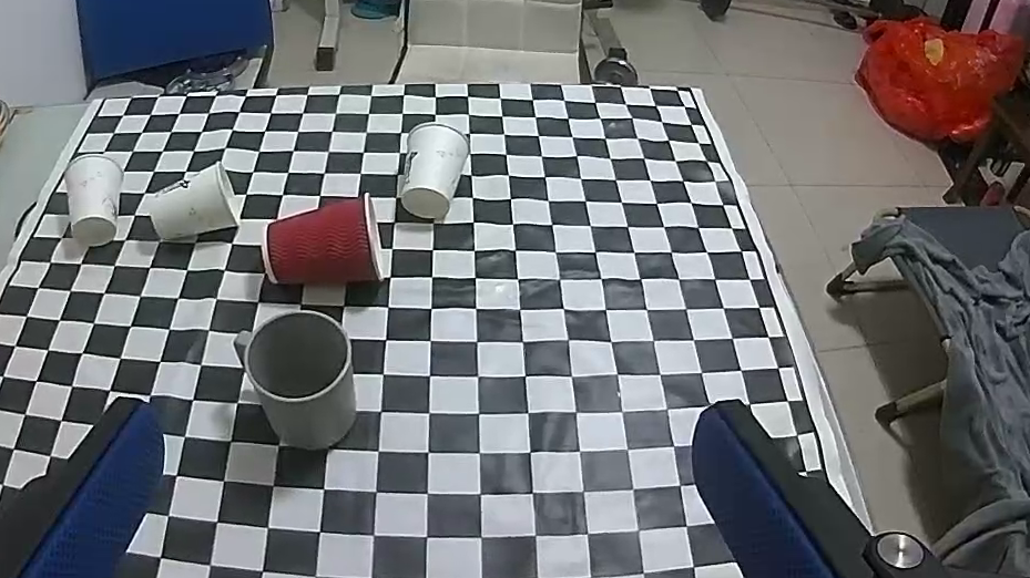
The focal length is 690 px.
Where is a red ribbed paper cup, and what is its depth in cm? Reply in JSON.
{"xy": [323, 240], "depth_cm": 64.5}
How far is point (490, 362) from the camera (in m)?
0.632
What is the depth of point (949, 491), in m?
1.036
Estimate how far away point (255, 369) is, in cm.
52.4
